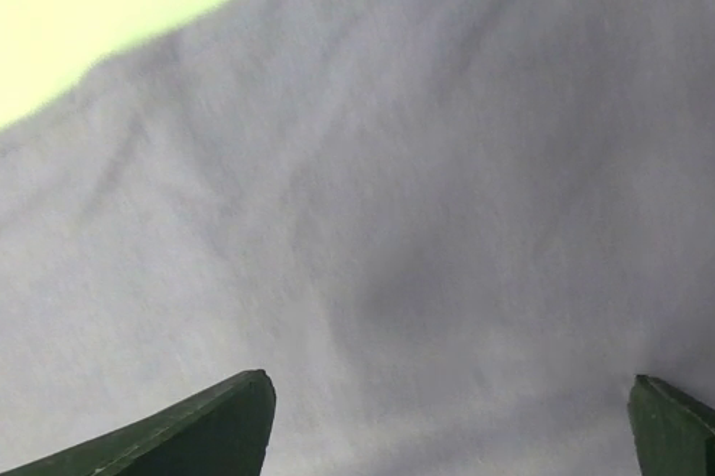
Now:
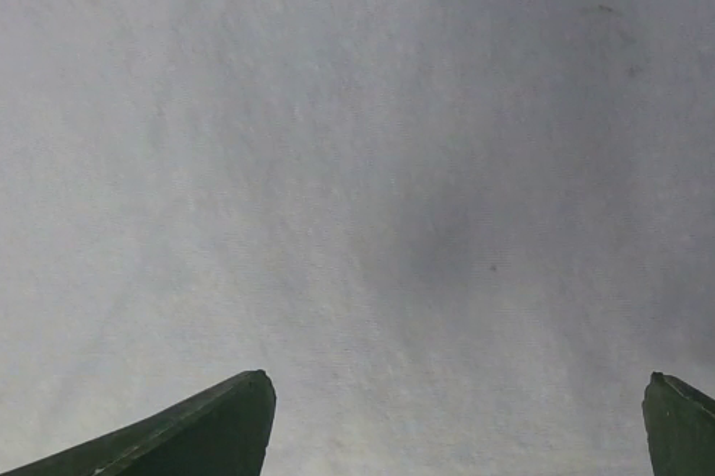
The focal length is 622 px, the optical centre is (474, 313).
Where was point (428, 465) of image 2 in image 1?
out of view
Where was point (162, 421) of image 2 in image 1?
on the gripper
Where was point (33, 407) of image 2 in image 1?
out of view
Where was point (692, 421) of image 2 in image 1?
on the gripper
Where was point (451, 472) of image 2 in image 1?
out of view
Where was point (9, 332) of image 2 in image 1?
out of view
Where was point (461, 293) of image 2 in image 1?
out of view
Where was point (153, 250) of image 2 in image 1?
out of view
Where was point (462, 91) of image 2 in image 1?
out of view
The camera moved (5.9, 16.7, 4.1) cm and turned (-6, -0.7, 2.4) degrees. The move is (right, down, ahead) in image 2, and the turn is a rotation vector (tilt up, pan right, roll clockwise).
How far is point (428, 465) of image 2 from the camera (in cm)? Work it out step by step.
Same point in image 1: out of view, so can't triangulate
Depth by eye: about 19.6 cm
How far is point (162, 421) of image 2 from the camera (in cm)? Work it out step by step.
Same point in image 1: it moves with the camera, so can't triangulate
Depth by eye: about 10.9 cm
